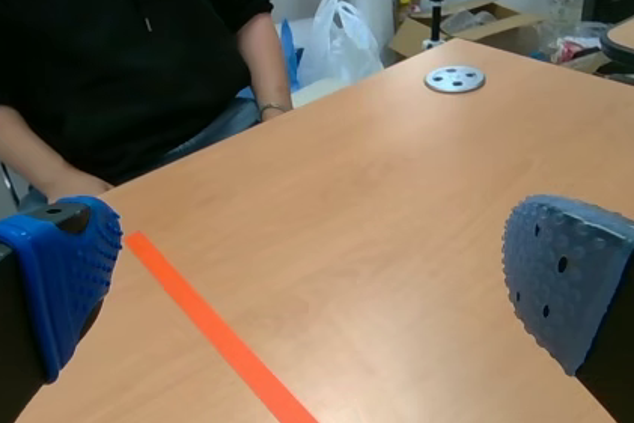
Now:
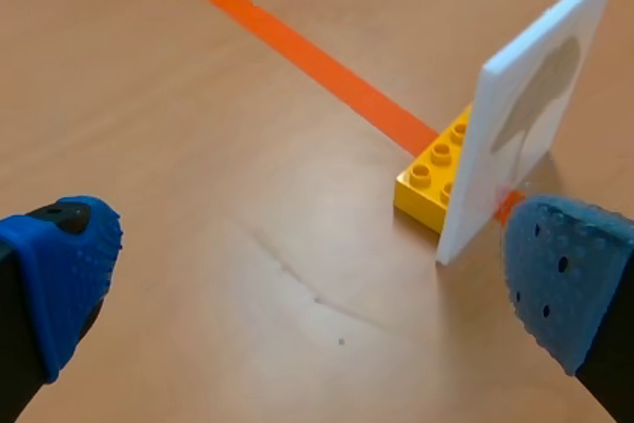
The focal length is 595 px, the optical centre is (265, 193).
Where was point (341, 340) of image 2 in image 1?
out of view
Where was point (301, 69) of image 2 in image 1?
[243, 378]
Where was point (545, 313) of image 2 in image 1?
on the gripper
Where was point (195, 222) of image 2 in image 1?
out of view
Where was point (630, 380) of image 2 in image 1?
on the gripper
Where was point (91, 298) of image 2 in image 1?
on the gripper
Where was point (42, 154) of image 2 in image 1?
out of view
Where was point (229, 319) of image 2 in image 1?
out of view
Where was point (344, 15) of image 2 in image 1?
[283, 327]
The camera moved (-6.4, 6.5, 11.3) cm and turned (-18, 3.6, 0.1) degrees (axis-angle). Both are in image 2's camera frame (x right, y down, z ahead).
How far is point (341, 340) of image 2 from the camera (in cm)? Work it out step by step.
Match in image 1: out of view, so can't triangulate
Estimated depth ≈ 23.6 cm
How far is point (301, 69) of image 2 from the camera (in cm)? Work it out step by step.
Match in image 1: (243, 378)
Lens distortion: small
Corrected for the turn = (243, 378) rotated by (18, -3.6, -0.1) degrees = (207, 186)
Shift in y = 186 - 69 = 117 px
Pixels from centre = 186 - 193 = -7 px
Depth = (focal length × move down - pixels from centre × move ahead) / shift = (595 × 6.5 - (-7) × 11.3) / 117 = (3867.5 - (-79.1)) / 117 = 3946.6 / 117 = 33.7 cm
